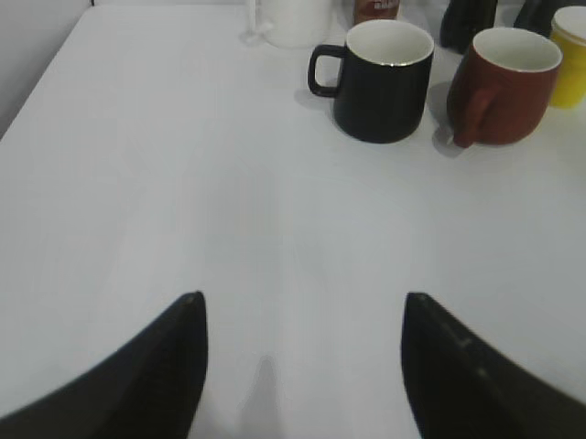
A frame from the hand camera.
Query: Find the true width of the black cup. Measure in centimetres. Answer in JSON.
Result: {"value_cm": 11.5}
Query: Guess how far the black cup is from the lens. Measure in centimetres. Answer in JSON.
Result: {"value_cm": 40.0}
